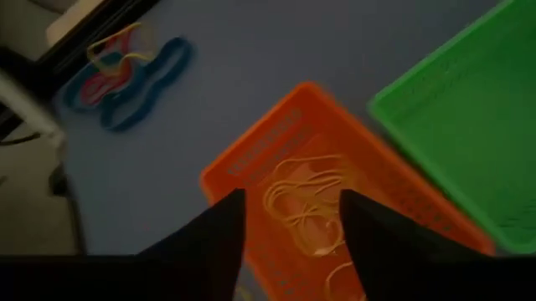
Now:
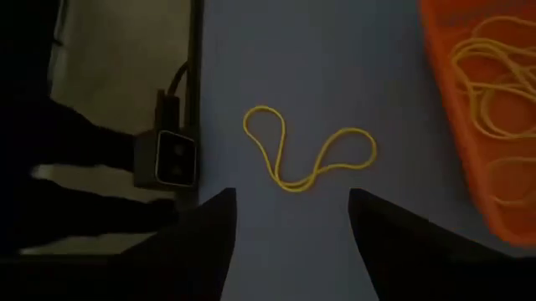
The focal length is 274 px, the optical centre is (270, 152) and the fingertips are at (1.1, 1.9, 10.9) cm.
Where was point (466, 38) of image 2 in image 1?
[267, 186]
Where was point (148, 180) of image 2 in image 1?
out of view
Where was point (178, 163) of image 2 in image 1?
out of view
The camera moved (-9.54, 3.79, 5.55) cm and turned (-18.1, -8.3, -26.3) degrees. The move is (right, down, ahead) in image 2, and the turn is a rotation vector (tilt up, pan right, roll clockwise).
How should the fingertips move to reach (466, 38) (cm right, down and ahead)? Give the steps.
Same point in image 1: (267, 186)
Lens distortion: small
With the camera's turn undone = (267, 186) rotated by (18.1, 8.3, 26.3) degrees = (311, 106)
Shift in x = 311 - 466 = -155 px
Pixels from centre = 311 - 270 = 41 px
Depth = (focal length · move right - pixels from centre · move ahead) / shift = (274 · (-9.54) - 41 · 5.55) / (-155) = (-2613.96 - 227.55) / (-155) = -2841.51 / (-155) = 18.3 cm
Right of the camera ≈ 13.3 cm
Down from the camera ≈ -7.8 cm
Offset = (right, down, depth) - fingertips = (13.3, -7.8, 18.3) - (1.1, 1.9, 10.9) = (12.2, -9.7, 7.4) cm
Between the fingers? no
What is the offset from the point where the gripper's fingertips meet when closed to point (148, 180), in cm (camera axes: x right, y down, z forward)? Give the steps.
Same point in image 1: out of view, so can't triangulate
Depth ≈ 20.1 cm
Right of the camera = (x - centre x) · depth / focal length = (148 - 270) · 20.1 / 274 = -8.9 cm
Down from the camera = (y - centre y) · depth / focal length = (180 - 152) · 20.1 / 274 = 2.1 cm
Offset = (right, down, depth) - fingertips = (-8.9, 2.1, 20.1) - (1.1, 1.9, 10.9) = (-10.0, 0.2, 9.2) cm
Between the fingers? no
